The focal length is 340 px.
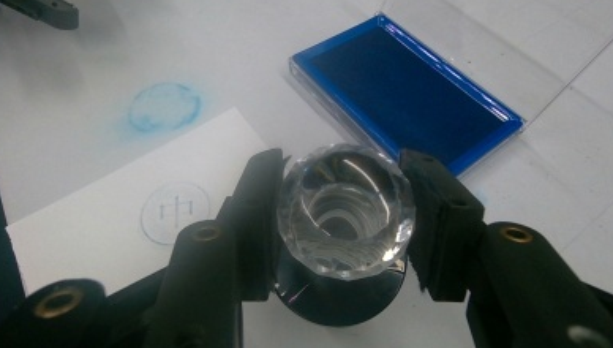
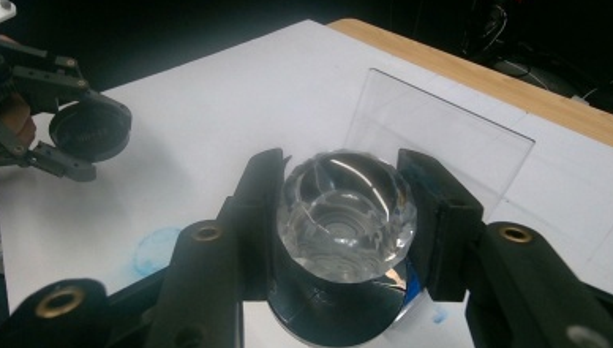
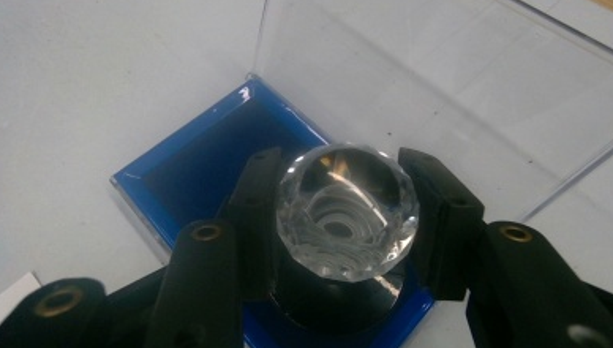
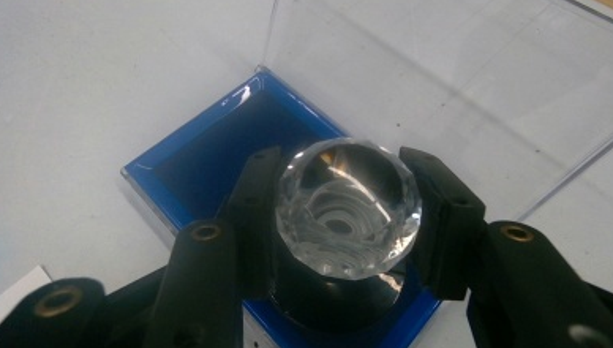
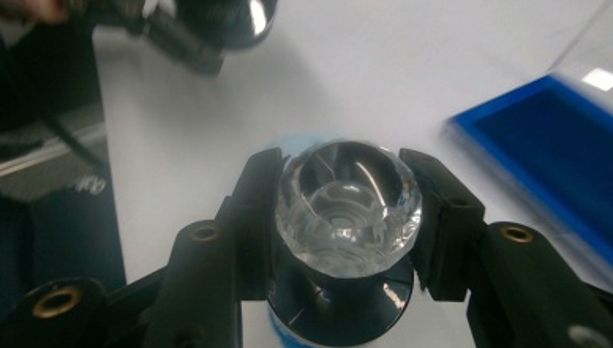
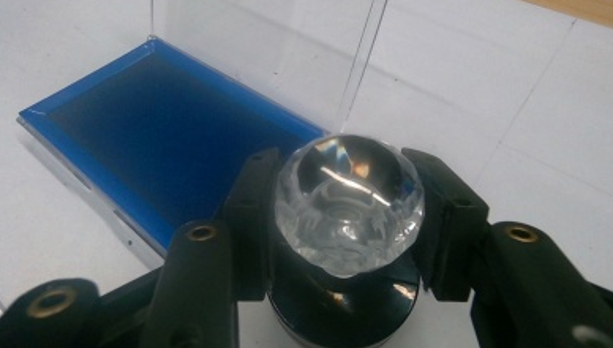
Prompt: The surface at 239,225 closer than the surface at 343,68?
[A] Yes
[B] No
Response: A

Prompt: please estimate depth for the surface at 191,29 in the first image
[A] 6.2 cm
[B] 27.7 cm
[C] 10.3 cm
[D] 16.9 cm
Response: B

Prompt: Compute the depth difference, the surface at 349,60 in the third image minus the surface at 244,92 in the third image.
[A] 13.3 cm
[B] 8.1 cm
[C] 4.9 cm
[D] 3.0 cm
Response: D

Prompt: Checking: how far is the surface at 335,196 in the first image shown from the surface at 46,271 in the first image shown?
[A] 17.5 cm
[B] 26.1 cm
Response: A

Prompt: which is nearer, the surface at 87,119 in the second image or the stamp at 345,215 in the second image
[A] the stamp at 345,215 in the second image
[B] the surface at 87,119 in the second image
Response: A

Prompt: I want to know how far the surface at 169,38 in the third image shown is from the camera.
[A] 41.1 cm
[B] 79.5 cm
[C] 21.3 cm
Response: C

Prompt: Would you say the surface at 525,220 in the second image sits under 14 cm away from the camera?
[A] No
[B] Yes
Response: A

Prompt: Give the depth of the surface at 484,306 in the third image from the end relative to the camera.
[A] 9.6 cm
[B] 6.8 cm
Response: B

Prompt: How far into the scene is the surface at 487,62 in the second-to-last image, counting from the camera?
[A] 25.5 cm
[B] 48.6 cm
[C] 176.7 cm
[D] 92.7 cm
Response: A

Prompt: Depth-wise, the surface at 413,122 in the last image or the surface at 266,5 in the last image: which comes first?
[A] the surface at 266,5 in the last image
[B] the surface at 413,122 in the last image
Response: B

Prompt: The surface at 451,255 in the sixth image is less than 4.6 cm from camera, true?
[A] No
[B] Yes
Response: A

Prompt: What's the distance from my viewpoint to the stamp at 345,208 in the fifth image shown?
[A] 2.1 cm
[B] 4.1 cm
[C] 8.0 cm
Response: C

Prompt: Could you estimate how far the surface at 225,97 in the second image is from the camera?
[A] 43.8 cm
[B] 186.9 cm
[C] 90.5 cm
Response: A

